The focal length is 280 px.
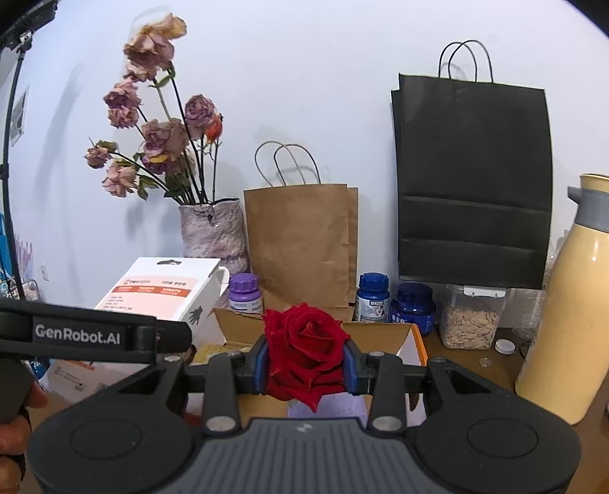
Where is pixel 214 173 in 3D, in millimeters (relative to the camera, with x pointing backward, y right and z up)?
(-585, -204, 228)

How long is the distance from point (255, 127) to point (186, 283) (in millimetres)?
460

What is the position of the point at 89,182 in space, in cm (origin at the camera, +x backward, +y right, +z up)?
(-73.6, -75.4, 32.0)

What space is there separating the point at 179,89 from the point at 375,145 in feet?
1.645

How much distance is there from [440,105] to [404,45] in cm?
19.2

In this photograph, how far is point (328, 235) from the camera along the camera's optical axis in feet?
1.592

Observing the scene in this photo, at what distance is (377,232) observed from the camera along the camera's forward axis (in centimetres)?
53.2

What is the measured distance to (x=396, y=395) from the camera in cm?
6.8

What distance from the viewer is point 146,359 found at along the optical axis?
11.2 cm

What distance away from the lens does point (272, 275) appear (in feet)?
1.787

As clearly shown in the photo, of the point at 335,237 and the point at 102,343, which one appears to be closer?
the point at 102,343

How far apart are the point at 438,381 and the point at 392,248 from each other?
0.484 metres

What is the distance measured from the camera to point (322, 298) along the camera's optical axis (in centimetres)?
51.1

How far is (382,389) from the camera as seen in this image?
72mm

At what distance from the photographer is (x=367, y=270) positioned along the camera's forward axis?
1.836 feet

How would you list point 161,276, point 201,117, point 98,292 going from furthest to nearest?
point 98,292 → point 201,117 → point 161,276

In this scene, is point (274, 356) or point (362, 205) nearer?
point (274, 356)

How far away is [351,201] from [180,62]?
57.7cm

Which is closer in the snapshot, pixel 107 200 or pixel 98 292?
pixel 107 200

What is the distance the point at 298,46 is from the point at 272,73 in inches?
3.28

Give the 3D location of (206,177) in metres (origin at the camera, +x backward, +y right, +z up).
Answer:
(-0.595, -0.227, 0.222)

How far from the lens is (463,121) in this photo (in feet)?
1.095

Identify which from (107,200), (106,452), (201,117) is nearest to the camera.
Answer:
(106,452)
